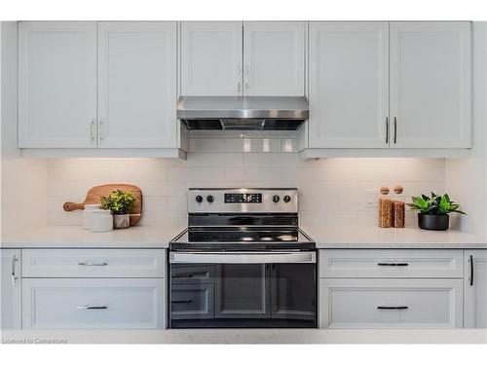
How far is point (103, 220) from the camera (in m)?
2.51
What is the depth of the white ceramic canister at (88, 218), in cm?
258.6
